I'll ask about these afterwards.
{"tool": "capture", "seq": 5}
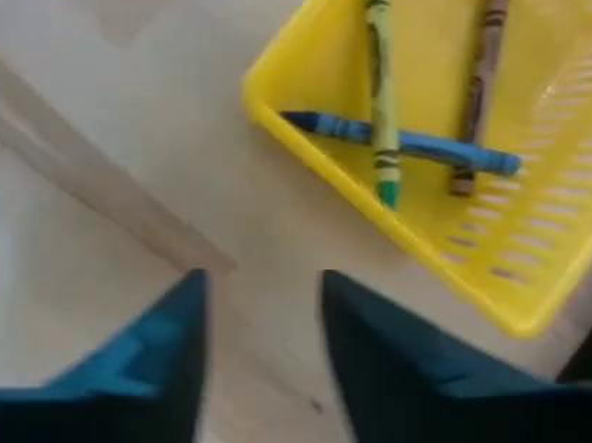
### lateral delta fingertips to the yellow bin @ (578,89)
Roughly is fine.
right 13 cm

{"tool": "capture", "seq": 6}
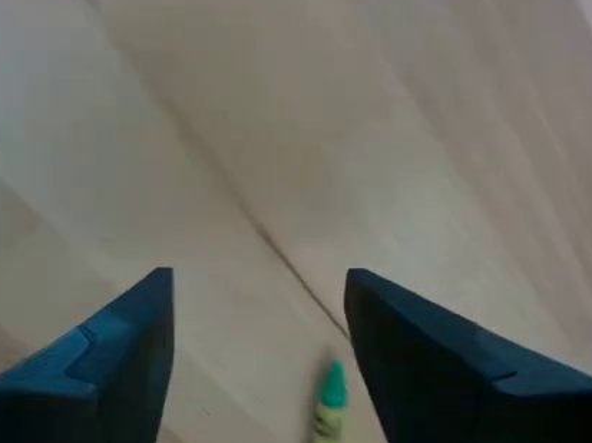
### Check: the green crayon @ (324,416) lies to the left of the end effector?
no

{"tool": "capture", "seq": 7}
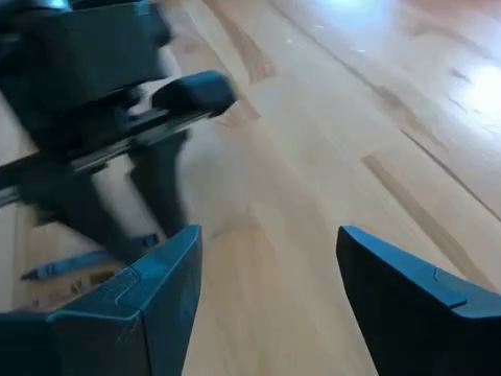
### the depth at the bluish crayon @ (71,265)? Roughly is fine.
approx. 22 cm

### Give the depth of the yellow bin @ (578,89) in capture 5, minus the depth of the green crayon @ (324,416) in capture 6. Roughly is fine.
4 cm

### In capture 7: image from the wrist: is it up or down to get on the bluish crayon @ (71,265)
down

